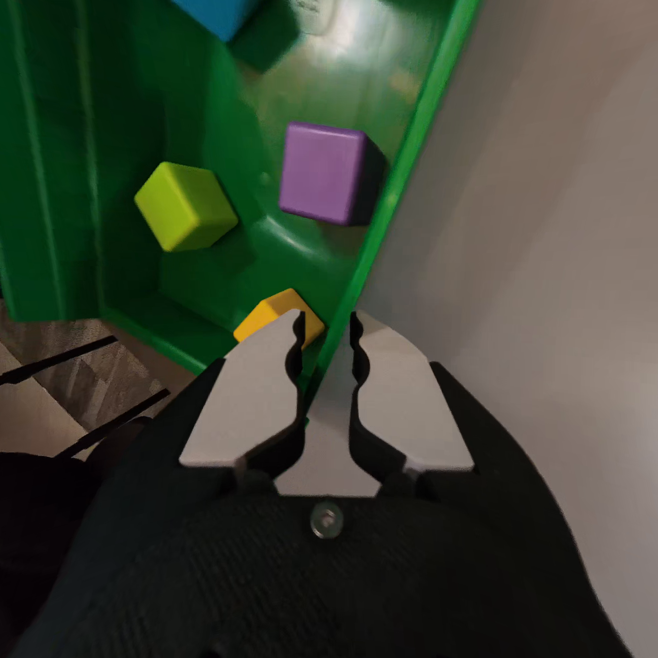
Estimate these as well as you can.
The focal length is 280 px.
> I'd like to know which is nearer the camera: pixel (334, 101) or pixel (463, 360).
pixel (334, 101)
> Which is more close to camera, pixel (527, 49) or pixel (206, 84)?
pixel (527, 49)
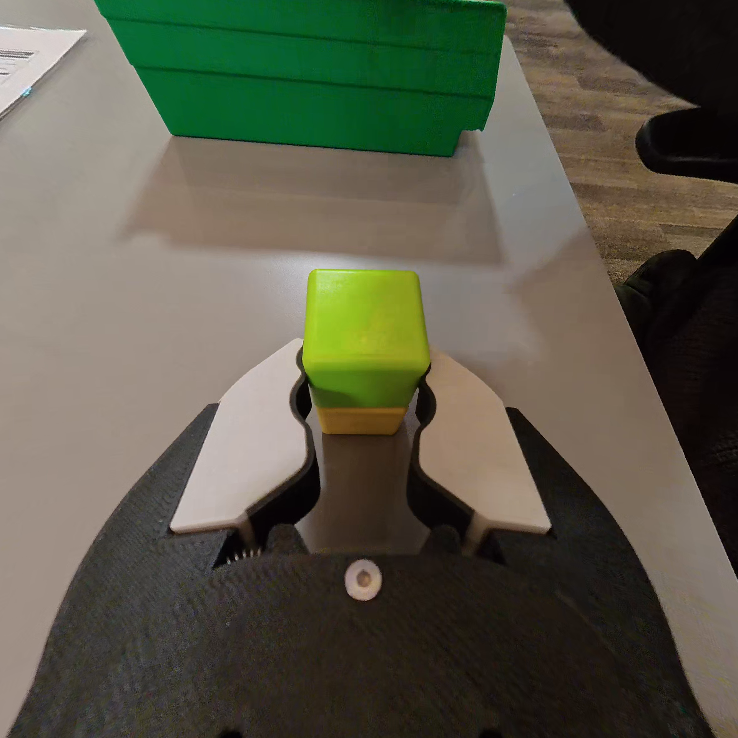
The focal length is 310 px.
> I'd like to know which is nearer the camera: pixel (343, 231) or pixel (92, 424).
pixel (92, 424)
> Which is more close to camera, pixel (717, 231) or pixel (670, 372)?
pixel (670, 372)
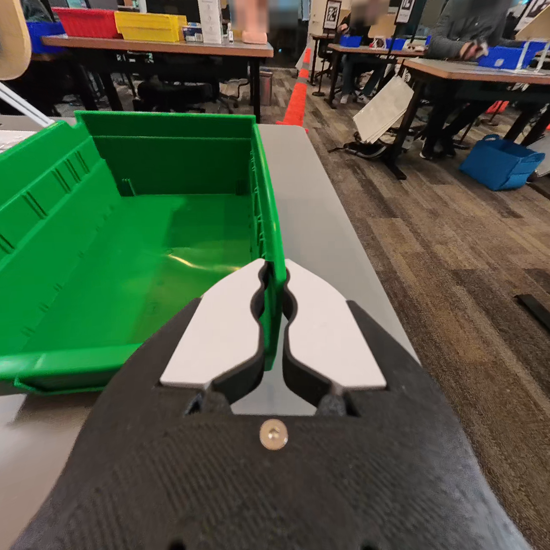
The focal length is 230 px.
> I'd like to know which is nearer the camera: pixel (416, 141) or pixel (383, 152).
pixel (383, 152)
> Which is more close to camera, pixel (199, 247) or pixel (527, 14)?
pixel (199, 247)
